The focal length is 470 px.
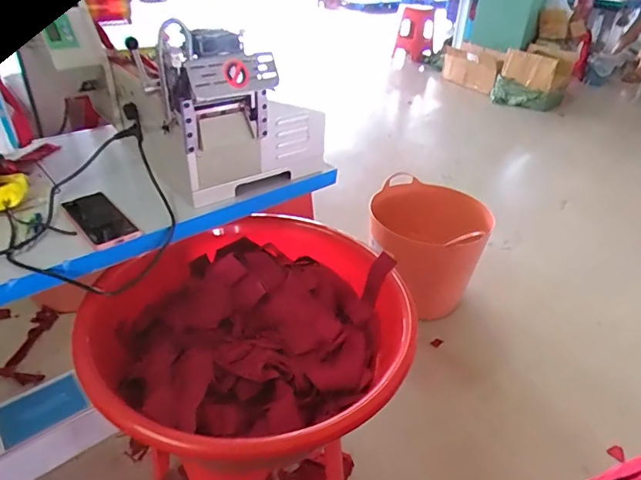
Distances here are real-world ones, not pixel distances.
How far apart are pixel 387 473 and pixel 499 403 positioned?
1.584 feet

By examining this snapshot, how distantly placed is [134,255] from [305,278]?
0.302 m

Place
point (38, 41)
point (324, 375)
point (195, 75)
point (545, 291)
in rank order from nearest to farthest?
point (195, 75)
point (324, 375)
point (38, 41)
point (545, 291)

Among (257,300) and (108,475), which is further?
(108,475)

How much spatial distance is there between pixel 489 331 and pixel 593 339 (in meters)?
0.394

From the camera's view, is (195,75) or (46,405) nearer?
(195,75)

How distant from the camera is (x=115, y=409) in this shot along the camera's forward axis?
58.5 centimetres

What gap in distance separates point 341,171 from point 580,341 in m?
1.164

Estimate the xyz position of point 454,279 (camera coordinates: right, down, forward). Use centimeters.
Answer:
(44.0, 13.1, 153.2)

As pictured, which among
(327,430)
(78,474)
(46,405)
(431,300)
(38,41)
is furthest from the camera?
(431,300)

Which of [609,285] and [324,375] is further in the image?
[609,285]

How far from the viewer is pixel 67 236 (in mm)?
725

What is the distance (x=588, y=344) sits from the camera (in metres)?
1.699

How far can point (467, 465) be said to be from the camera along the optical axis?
1289mm

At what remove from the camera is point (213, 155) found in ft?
2.563

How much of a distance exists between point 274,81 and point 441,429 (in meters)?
1.072

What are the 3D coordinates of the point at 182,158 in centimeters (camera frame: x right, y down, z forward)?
(-23.8, -14.2, 80.5)

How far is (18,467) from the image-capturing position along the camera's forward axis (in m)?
0.944

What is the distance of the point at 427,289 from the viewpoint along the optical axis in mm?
1528

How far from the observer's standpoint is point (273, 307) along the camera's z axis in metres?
0.816

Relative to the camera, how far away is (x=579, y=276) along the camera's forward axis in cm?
200.0

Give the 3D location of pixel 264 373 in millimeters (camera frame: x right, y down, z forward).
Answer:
(-89, 213, 740)

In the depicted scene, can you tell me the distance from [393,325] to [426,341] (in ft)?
2.434
